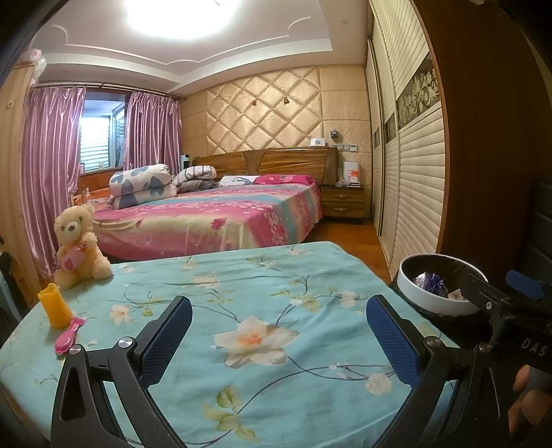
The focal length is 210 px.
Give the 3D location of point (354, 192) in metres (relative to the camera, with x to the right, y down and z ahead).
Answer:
(0.812, -0.483, 2.220)

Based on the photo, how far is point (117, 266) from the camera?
1.467ft

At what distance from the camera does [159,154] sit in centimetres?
254.3

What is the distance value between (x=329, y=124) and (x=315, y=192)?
0.957 metres

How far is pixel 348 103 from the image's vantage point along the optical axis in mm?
2157

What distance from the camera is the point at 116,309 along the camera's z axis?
0.928ft

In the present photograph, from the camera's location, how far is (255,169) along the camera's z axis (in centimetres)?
260.1

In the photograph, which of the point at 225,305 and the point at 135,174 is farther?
the point at 135,174

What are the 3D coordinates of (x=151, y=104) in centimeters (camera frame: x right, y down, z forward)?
(-179.8, -185.2, 219.2)

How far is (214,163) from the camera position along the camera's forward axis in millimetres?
2785

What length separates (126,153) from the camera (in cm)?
202.1

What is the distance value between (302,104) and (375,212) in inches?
62.52

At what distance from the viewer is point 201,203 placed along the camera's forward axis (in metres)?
1.208

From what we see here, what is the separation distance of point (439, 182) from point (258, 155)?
92.25 inches

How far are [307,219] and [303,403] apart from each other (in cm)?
157.8

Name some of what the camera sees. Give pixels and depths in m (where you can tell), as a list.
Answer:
- bed (214, 217): 0.873 m
- orange cup (55, 305)
- teddy bear (77, 245)
- nightstand (343, 203): 2.272 m
- pink brush (69, 336)
- cloth (258, 309): 0.298 m

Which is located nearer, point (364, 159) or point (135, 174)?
point (135, 174)

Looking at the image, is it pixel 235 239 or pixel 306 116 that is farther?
pixel 306 116
